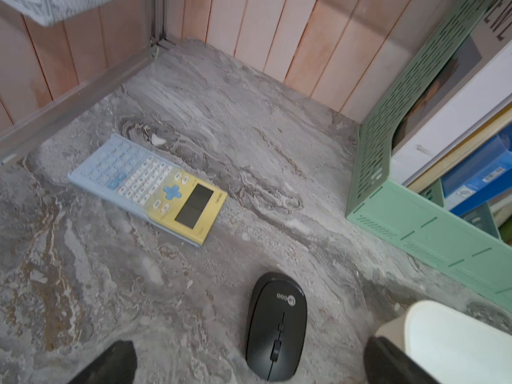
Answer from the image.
to reach the calculator at [148, 189] do the jaws go right? (Y/N) N
What's the forward offset of the calculator at [148, 189] from the fingertips along the tool axis? Answer in a sentence. The calculator at [148, 189] lies ahead of the gripper tips, along the gripper axis, by 7.8 in.
